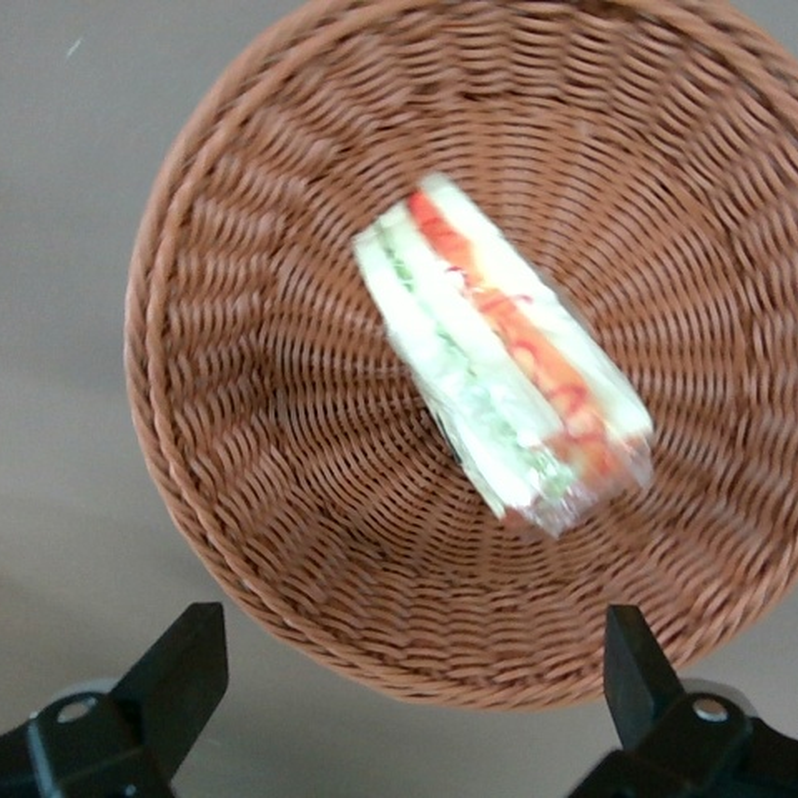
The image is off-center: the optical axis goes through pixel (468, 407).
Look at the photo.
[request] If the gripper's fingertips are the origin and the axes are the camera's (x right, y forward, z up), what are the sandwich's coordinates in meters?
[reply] 0.021, 0.028, 0.062
